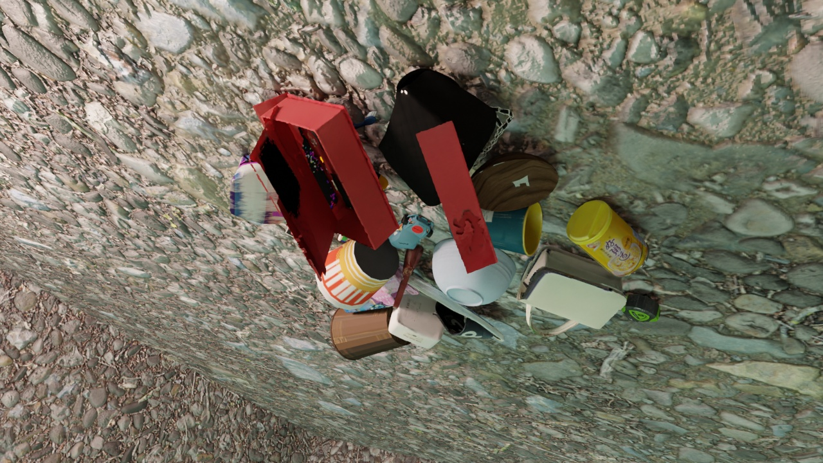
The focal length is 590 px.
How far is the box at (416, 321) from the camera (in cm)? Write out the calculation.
Edge pixels: (387, 328), (444, 328)
Real span ≈ 11.9 cm
Span in pixels = 444 − 387 = 57 px
Distance = focal length × real span ÷ span in pixels = 590 × 11.9 ÷ 57 = 123.2 cm
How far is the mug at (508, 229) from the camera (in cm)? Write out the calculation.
Edge pixels: (485, 222), (543, 222)
Real span ≈ 8.4 cm
Span in pixels = 543 − 485 = 58 px
Distance = focal length × real span ÷ span in pixels = 590 × 8.4 ÷ 58 = 85.4 cm
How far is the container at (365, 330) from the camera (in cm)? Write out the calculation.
Edge pixels: (332, 342), (409, 342)
Real span ≈ 17.4 cm
Span in pixels = 409 − 332 = 77 px
Distance = focal length × real span ÷ span in pixels = 590 × 17.4 ÷ 77 = 133.3 cm
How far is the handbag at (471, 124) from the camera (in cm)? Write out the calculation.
Edge pixels: (466, 90), (410, 189)
Real span ≈ 13.9 cm
Span in pixels = √((466 − 410)² + (189 − 90)²) = 114 px
Distance = focal length × real span ÷ span in pixels = 590 × 13.9 ÷ 114 = 71.9 cm
